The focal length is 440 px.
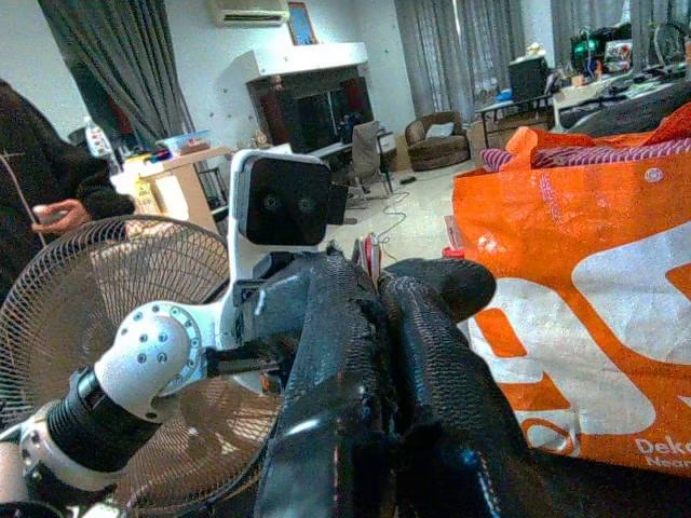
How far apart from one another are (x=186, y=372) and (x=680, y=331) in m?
0.389

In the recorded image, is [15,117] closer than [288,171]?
No

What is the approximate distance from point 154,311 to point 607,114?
0.611 m

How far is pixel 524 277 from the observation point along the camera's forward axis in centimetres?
44.7

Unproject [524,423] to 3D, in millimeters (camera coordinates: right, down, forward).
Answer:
(203, 194, 493)

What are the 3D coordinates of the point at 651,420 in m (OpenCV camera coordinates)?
(0.283, 0.154, 0.400)

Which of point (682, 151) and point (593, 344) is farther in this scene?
point (593, 344)

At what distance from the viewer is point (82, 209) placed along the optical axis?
1.000 metres

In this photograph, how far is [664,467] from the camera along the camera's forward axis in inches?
16.13

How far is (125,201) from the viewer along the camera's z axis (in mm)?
1073

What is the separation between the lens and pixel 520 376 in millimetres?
477

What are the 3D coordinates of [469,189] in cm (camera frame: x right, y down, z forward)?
(14.6, -7.8, 51.5)

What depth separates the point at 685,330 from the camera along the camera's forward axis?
357 mm

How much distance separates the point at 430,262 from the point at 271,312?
0.054 m

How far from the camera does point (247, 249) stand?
21.0 cm

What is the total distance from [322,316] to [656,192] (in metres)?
0.371

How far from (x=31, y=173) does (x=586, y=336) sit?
3.715 feet

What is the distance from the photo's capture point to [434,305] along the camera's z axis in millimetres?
76

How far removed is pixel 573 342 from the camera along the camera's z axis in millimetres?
424

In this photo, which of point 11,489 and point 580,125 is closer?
point 11,489

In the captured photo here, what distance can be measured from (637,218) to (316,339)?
379 millimetres

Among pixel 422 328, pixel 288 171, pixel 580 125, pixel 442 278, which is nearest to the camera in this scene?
pixel 422 328

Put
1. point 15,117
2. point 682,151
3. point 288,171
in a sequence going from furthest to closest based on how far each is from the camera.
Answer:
point 15,117 > point 682,151 > point 288,171
